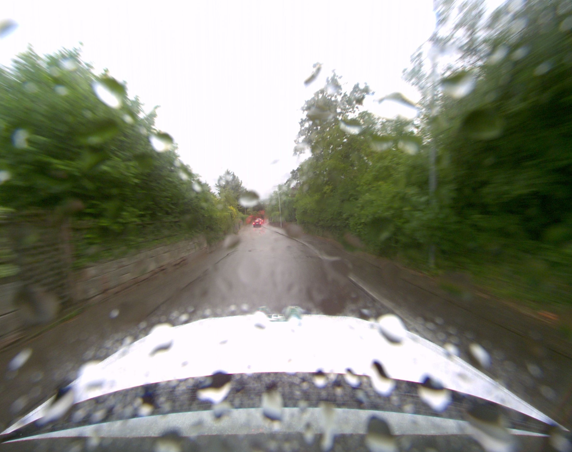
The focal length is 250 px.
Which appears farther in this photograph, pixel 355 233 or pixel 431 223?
pixel 355 233

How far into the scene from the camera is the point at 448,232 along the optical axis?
16.6ft

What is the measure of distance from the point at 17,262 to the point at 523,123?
6935 millimetres

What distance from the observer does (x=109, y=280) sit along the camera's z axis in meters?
4.86

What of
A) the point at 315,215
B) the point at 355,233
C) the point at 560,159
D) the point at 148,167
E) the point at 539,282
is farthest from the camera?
the point at 315,215

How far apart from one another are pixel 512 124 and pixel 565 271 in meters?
2.02

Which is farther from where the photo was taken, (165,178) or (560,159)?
(165,178)

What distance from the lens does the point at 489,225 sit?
4.50 meters

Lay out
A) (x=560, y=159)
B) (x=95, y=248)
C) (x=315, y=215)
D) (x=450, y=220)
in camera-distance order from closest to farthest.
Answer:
(x=560, y=159)
(x=95, y=248)
(x=450, y=220)
(x=315, y=215)

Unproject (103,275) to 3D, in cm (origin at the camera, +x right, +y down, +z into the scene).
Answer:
(-349, 94, 467)

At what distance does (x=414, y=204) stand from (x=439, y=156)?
133 centimetres

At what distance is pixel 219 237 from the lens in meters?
14.8

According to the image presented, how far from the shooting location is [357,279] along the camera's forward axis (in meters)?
5.81

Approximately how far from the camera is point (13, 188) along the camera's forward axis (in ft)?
15.4

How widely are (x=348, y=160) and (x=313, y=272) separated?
8.08m

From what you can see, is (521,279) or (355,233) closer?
(521,279)

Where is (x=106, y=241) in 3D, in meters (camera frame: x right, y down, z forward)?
(-3.67, 0.30, 4.98)

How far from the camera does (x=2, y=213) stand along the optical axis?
10.1 ft

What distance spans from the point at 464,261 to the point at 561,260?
57.3 inches

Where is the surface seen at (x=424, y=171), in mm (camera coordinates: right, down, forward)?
(3176, -1257, 5953)

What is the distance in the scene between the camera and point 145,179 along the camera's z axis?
21.0 feet

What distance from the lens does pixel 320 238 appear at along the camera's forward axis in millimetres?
16043

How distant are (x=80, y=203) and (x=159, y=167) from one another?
2378mm
